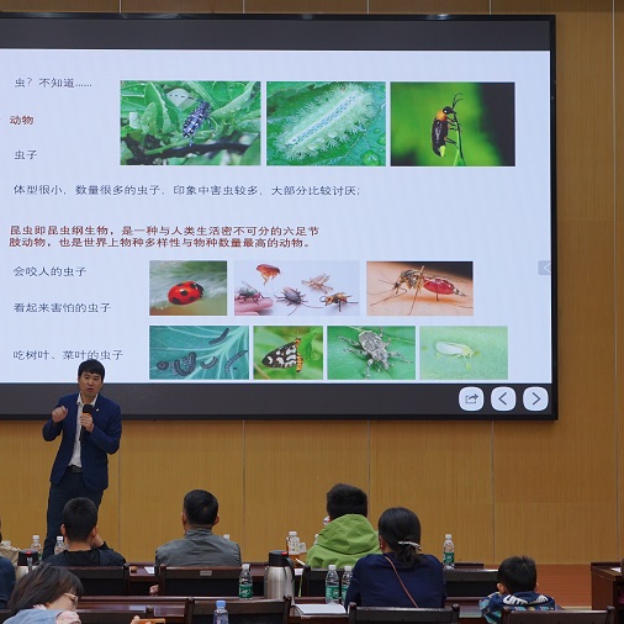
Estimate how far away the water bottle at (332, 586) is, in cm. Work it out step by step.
Edge pixels: (333, 564), (332, 602)
Real size ≈ 18.0 cm
Size in pixels = √((333 − 332)² + (602 − 564)²) = 38 px
Focal length ≈ 1530 px
Distance = focal length × real size ÷ size in pixels = 1530 × 18.0 ÷ 38 = 724.7 cm
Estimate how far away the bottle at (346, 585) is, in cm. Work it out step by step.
Edge pixels: (350, 565), (342, 602)
Real size ≈ 17.1 cm
Size in pixels = √((350 − 342)² + (602 − 565)²) = 38 px
Distance = focal length × real size ÷ size in pixels = 1530 × 17.1 ÷ 38 = 688.5 cm
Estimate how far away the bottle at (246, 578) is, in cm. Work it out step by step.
Edge pixels: (245, 563), (245, 598)
Real size ≈ 16.8 cm
Size in pixels = 598 − 563 = 35 px
Distance = focal length × real size ÷ size in pixels = 1530 × 16.8 ÷ 35 = 734.4 cm
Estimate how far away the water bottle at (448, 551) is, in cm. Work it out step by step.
Edge pixels: (449, 533), (448, 568)
Real size ≈ 19.3 cm
Size in pixels = √((449 − 448)² + (568 − 533)²) = 35 px
Distance = focal length × real size ÷ size in pixels = 1530 × 19.3 ÷ 35 = 843.7 cm
